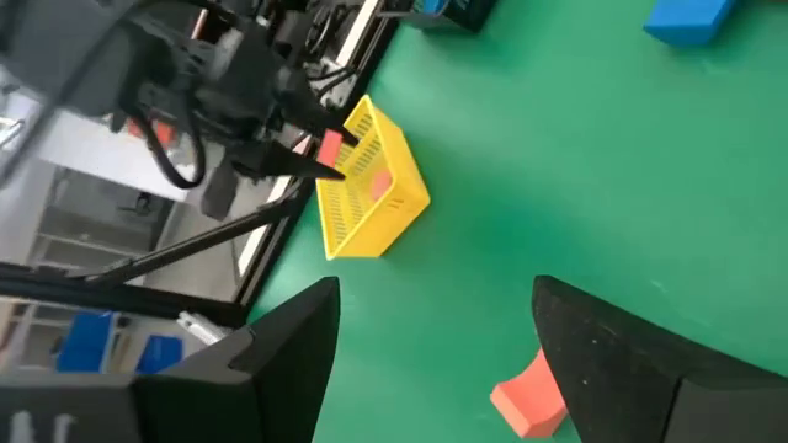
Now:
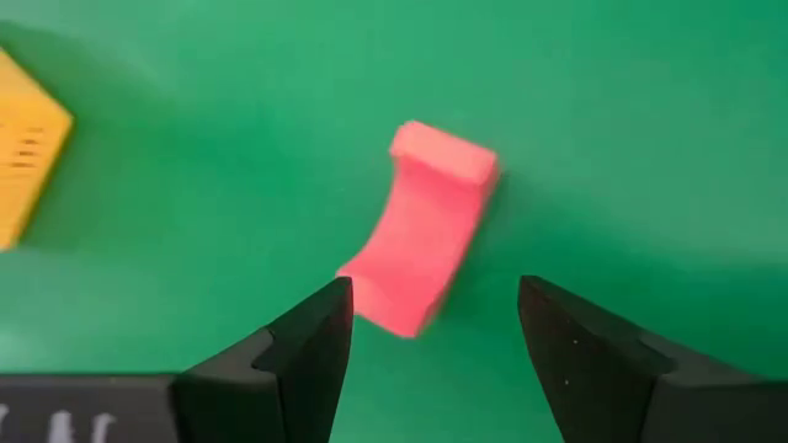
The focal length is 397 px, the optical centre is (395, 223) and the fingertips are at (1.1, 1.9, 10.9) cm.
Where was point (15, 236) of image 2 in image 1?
[382, 252]
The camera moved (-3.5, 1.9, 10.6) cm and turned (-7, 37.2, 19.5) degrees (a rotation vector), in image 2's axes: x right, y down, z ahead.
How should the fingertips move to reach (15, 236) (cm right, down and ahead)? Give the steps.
Same point in image 1: (382, 252)
Lens distortion: too large to triangulate
Estimated depth ≈ 22.2 cm
Right of the camera ≈ -21.6 cm
Down from the camera ≈ 0.8 cm
Offset = (right, down, depth) - fingertips = (-21.6, 0.8, 22.2) - (1.1, 1.9, 10.9) = (-22.7, -1.1, 11.3) cm
Between the fingers? no
